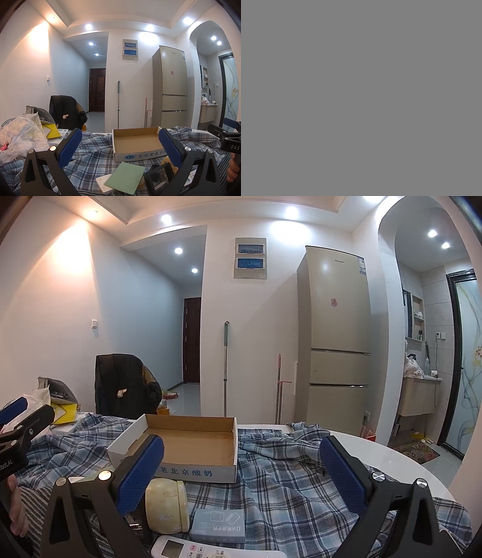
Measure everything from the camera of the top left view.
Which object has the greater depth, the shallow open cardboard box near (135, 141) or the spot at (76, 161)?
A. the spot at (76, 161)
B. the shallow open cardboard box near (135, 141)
B

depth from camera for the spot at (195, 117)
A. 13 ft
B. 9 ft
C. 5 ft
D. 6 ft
C

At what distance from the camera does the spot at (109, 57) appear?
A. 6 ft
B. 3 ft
A

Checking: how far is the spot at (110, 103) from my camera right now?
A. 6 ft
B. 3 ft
A

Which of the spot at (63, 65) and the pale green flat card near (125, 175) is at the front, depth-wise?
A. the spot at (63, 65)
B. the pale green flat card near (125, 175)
B

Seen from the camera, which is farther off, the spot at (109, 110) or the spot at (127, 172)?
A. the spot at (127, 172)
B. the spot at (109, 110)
B

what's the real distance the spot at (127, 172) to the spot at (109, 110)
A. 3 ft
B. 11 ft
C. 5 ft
C

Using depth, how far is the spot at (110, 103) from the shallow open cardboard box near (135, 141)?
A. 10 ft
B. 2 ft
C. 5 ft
C

